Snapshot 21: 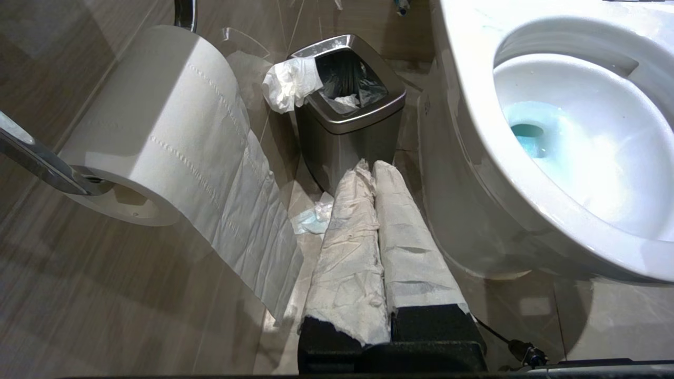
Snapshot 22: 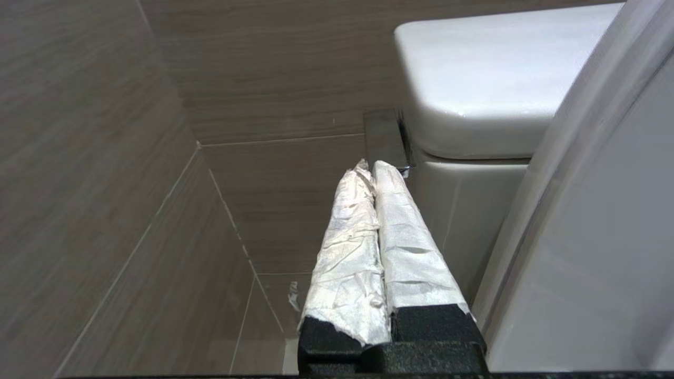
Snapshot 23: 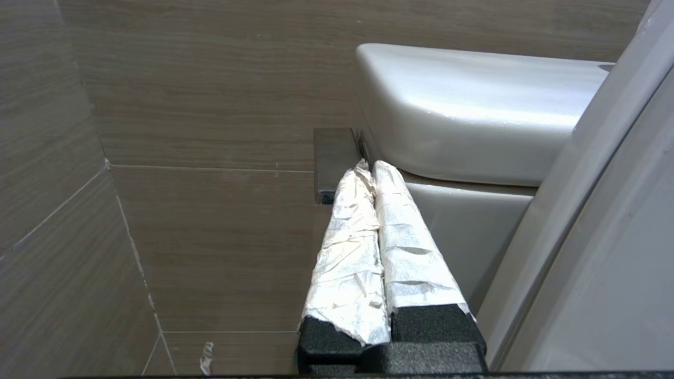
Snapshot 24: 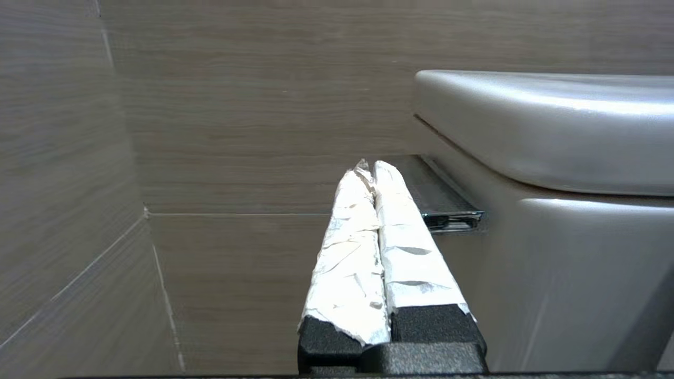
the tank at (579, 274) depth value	12 cm.
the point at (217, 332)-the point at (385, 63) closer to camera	The point at (385, 63).
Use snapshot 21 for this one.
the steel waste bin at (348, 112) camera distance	63 cm.
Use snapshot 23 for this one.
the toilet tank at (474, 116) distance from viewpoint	13 cm.
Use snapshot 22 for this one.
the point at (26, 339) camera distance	24 cm.
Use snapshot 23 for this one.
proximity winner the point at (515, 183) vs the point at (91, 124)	The point at (515, 183).
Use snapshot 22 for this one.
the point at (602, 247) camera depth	16 cm.
